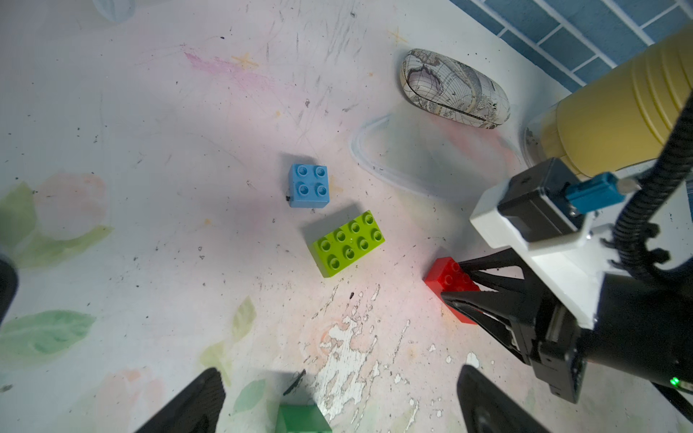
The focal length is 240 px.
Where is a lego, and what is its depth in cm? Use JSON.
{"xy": [309, 185], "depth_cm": 21.3}
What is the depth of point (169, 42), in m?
0.210
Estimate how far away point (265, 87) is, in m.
0.234
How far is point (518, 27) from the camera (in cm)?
38.6
